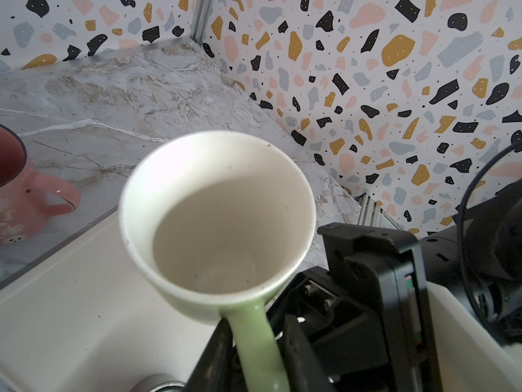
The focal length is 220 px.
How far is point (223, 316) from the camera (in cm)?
8.8
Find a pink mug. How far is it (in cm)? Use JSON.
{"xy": [1, 210], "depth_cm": 22.2}
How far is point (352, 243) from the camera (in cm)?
11.3
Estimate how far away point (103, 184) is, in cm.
36.1
